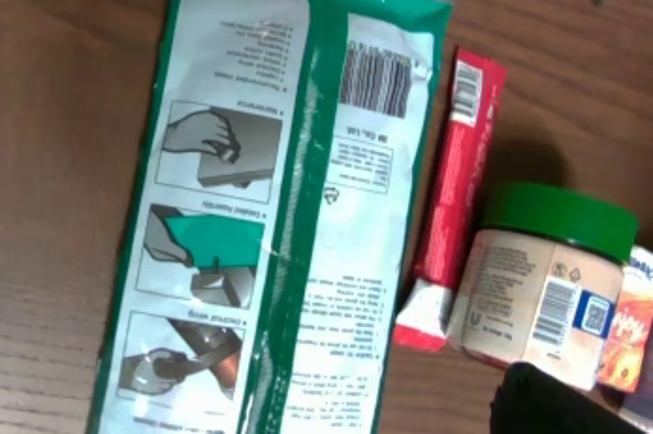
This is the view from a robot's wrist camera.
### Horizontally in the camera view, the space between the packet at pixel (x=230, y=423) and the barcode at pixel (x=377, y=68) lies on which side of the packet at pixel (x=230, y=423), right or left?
right

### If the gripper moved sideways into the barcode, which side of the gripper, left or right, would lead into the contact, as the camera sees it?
right

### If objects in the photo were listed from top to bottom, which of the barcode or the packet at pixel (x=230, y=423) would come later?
the packet

